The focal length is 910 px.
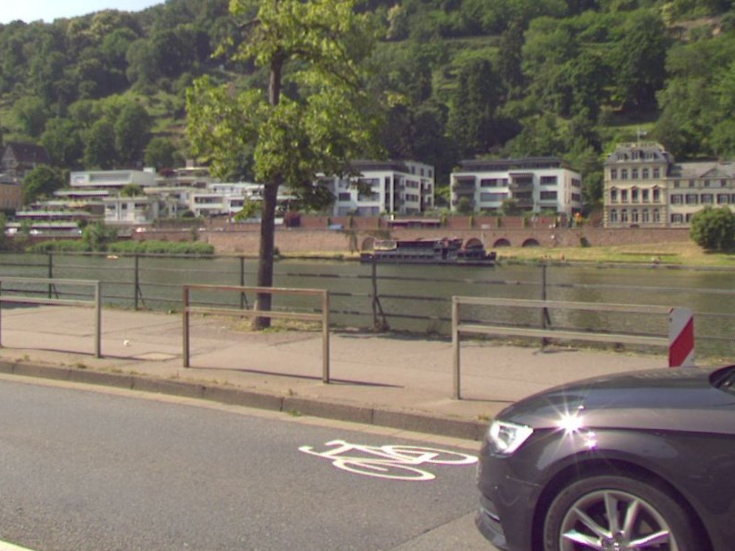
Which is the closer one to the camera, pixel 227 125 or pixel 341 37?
pixel 341 37

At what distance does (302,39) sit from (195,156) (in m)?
2.39

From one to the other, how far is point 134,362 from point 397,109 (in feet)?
18.4

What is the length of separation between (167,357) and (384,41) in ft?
17.1

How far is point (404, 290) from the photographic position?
13.2 metres

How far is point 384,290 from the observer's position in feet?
43.9

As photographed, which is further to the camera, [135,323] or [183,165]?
[135,323]

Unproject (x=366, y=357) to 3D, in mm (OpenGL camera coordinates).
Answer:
(-45, -1041, -12056)

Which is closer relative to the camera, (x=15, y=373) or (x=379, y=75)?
(x=15, y=373)

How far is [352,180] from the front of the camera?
14262 millimetres

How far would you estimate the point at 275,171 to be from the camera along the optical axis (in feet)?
42.8

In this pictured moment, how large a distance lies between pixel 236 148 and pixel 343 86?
2.08 metres

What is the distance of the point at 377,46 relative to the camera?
494 inches

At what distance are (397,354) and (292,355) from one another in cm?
143

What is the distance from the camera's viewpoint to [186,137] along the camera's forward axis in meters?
13.7

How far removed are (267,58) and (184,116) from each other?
191cm

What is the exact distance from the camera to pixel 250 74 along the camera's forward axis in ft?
43.3

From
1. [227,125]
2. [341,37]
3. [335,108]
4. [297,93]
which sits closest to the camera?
[341,37]

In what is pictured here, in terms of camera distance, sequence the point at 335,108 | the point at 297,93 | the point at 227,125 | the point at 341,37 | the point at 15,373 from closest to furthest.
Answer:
the point at 15,373, the point at 341,37, the point at 227,125, the point at 297,93, the point at 335,108

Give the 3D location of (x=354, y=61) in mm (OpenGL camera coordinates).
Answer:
(-213, 3155, -13621)

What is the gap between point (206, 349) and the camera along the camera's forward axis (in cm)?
1309

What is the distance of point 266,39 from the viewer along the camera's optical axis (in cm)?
1247

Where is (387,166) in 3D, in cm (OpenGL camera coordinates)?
(31, 171, -1472)
